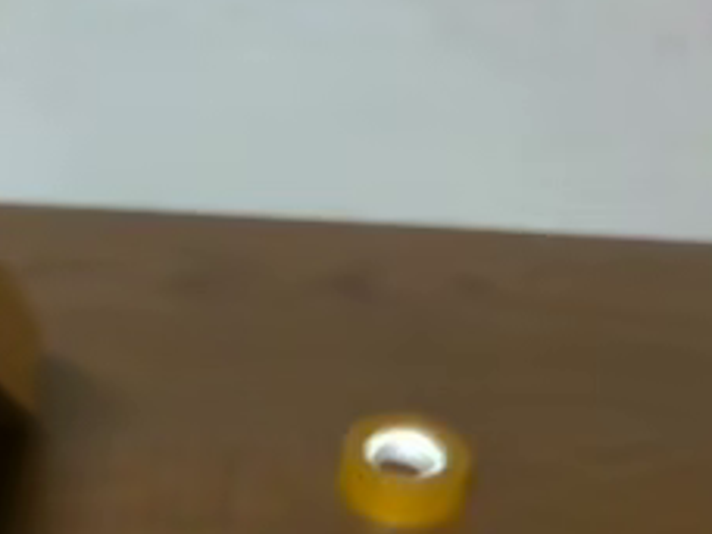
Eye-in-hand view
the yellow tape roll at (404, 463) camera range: 452 mm.
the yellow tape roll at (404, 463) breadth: 55 mm.
